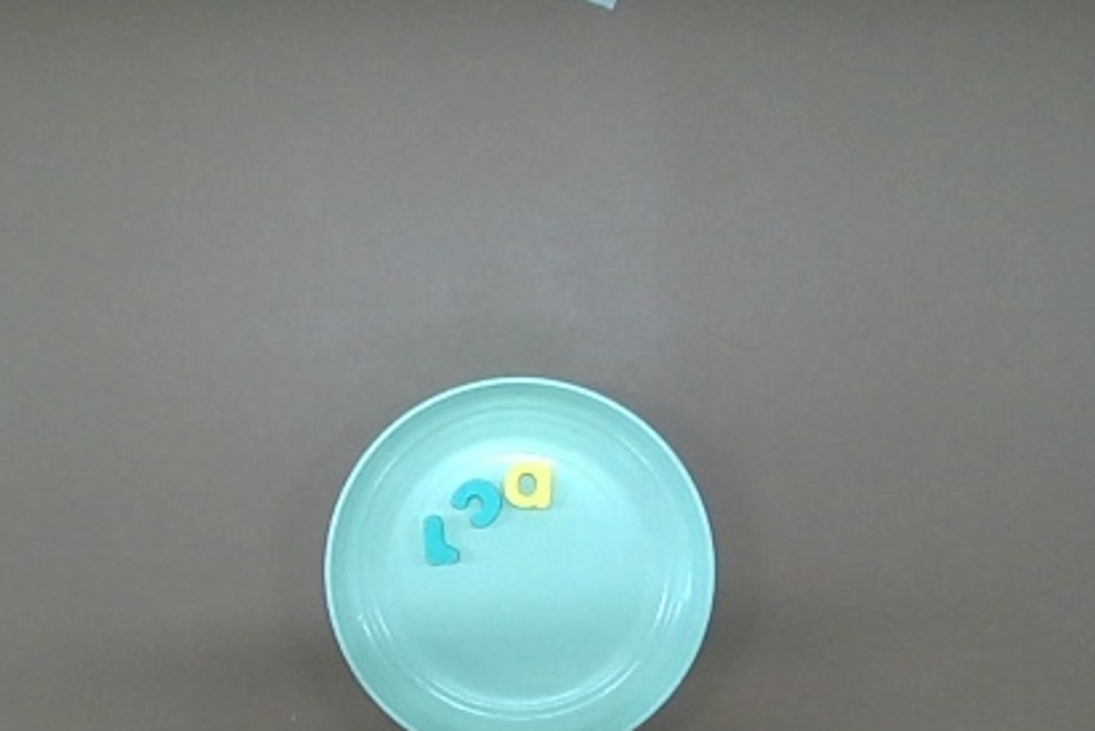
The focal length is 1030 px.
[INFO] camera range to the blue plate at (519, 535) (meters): 0.542
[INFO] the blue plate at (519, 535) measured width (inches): 7.8
